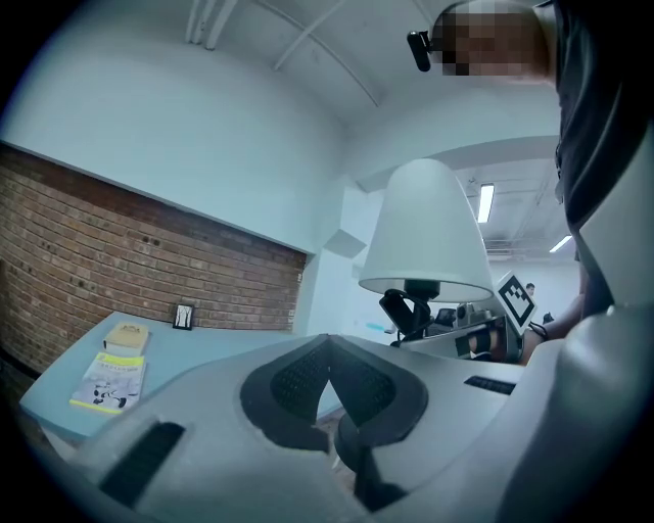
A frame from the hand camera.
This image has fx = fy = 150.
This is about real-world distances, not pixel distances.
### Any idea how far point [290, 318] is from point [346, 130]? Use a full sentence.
A string stretched from point [290, 318] to point [346, 130] would measure 2.32 metres.

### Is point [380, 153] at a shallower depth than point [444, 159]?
No

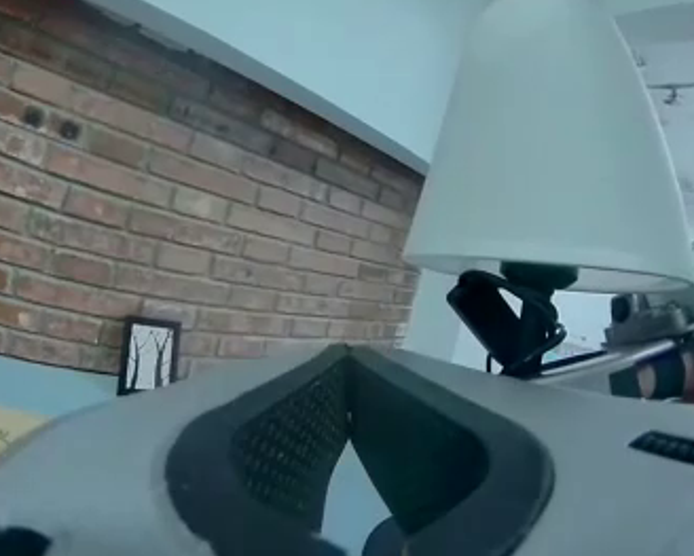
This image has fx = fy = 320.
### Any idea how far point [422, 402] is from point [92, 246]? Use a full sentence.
A string stretched from point [422, 402] to point [92, 246] would measure 0.65 metres.

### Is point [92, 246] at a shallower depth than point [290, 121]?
Yes

